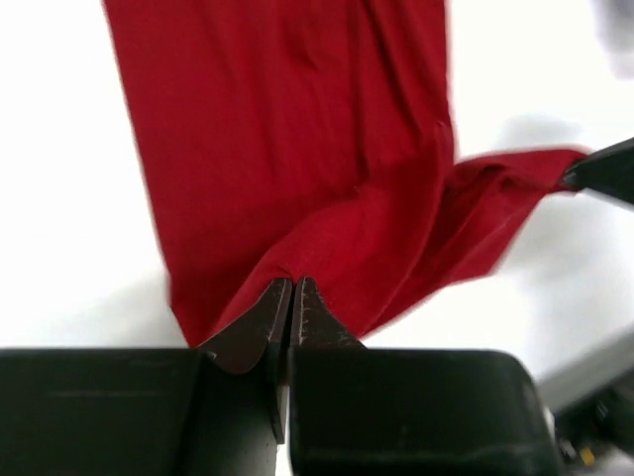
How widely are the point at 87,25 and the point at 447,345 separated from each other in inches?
13.76

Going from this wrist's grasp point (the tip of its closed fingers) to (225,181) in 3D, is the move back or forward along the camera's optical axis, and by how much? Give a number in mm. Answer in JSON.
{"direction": "forward", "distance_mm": 97}

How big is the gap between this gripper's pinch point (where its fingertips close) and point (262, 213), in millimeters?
119

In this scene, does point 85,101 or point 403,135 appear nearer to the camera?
point 85,101

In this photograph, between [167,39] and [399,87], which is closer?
[167,39]

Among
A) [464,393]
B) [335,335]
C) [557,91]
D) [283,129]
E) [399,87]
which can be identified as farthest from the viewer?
[557,91]

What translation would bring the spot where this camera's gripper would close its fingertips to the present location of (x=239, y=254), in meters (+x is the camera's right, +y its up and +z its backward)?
(-0.041, 0.009, -0.106)

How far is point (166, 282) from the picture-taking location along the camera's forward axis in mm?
239

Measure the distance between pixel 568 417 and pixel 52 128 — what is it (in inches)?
22.32

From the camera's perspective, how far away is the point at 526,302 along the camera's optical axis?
38.6 centimetres

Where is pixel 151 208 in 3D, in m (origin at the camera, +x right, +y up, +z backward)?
(-0.094, 0.020, -0.229)

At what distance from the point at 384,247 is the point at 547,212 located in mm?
213

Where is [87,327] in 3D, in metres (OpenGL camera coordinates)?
(-0.128, -0.050, -0.223)

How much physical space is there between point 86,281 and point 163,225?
2.07 inches

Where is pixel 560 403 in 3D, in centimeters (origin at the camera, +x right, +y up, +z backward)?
(28.5, -18.3, -43.6)

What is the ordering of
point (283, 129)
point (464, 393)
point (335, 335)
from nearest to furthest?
point (464, 393) < point (335, 335) < point (283, 129)

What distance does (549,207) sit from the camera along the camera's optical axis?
0.380m

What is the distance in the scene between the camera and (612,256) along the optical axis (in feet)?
1.441

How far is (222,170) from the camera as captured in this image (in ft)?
0.803

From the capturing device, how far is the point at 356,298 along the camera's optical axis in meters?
0.262

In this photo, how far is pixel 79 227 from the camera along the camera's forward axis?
21.5 centimetres

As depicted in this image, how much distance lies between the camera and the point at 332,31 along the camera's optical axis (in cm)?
26.2

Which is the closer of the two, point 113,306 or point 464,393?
point 464,393

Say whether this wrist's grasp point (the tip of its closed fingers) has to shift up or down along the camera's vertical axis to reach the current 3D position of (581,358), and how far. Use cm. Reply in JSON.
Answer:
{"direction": "down", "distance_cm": 11.7}

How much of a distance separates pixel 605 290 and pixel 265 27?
0.461 m

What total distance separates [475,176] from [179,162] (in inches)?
7.72

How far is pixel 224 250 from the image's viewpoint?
0.251 metres
